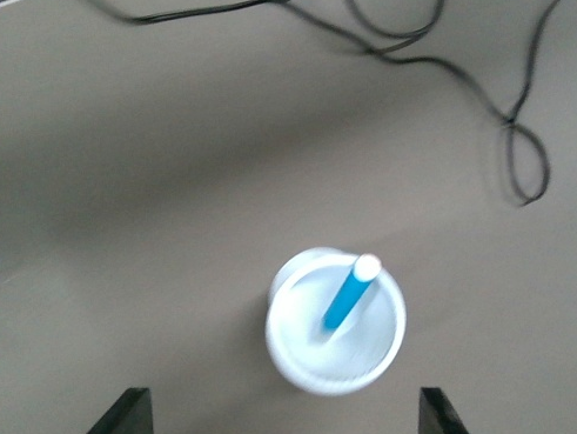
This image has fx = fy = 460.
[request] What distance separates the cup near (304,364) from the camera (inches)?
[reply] 12.8 in
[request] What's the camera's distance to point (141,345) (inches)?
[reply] 14.9 in
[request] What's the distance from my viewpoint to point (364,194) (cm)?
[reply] 39.7 cm
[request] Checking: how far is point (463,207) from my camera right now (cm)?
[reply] 40.4 cm
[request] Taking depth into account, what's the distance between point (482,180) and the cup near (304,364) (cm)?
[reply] 23.0 cm
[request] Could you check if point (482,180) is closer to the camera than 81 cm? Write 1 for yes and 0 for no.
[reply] 1
